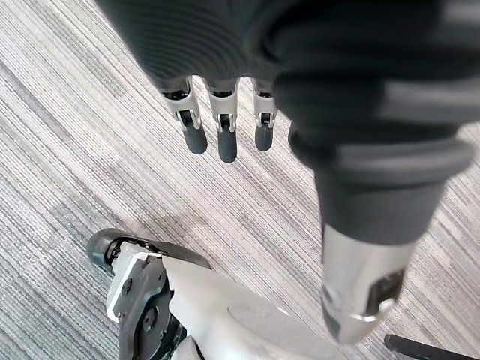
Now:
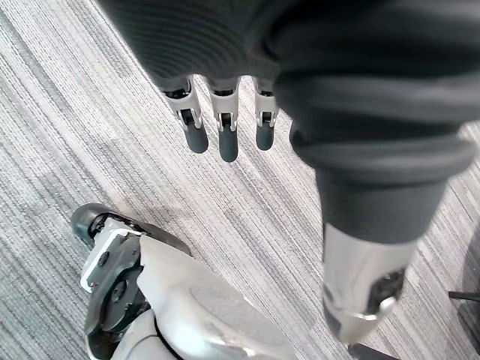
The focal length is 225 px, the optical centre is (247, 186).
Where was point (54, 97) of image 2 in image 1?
[54, 128]
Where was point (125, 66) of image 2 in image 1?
[119, 86]
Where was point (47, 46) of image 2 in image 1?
[40, 78]
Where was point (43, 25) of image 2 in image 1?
[33, 58]
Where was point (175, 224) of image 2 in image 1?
[190, 238]
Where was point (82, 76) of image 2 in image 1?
[78, 102]
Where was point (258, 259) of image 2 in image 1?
[279, 262]
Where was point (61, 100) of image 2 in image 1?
[61, 130]
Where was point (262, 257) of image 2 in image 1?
[283, 259]
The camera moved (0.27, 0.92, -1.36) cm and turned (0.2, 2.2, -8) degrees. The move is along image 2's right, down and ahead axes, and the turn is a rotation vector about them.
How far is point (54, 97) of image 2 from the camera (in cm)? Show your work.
Same point in image 1: (54, 128)
Lens distortion: small
Corrected for the turn = (54, 128) rotated by (-0.2, -2.2, 8) degrees = (49, 99)
Shift in x = 49 - 54 = -5 px, too small to triangulate
Depth ≈ 40.8 cm
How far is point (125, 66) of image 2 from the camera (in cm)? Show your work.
Same point in image 1: (119, 86)
Lens distortion: small
Corrected for the turn = (119, 86) rotated by (-0.2, -2.2, 8) degrees = (123, 67)
Shift in x = 123 - 125 = -2 px, too small to triangulate
Depth ≈ 45.9 cm
